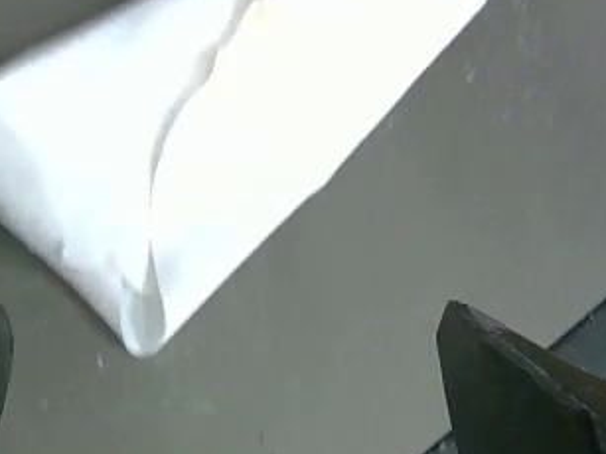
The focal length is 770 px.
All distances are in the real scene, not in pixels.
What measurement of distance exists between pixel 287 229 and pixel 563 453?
191mm

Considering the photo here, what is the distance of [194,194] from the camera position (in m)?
0.256

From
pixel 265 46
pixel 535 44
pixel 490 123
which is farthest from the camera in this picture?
pixel 535 44

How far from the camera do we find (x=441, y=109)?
33.7cm

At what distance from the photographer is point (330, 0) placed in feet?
0.960

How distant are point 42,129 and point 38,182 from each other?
0.60 inches

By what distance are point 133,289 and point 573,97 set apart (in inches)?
10.45

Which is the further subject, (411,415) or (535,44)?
(535,44)

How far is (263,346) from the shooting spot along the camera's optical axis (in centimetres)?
27.4

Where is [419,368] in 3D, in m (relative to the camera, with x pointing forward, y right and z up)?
(0.324, 0.047, -0.058)

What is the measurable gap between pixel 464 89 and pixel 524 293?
0.098 metres

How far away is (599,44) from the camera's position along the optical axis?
0.416 meters

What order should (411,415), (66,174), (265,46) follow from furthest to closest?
(411,415), (265,46), (66,174)

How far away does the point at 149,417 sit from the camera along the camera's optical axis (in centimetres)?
24.4

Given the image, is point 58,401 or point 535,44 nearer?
point 58,401

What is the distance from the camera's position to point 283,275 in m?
0.281

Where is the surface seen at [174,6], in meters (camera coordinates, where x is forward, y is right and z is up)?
(0.251, -0.042, 0.073)

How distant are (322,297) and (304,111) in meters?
0.069

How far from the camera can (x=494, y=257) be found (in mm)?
356

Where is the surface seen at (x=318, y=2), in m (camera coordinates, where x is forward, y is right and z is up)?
(0.289, 0.005, 0.083)

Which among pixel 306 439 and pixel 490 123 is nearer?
pixel 306 439

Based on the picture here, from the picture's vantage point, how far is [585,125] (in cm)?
40.6

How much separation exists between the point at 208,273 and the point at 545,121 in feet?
0.682
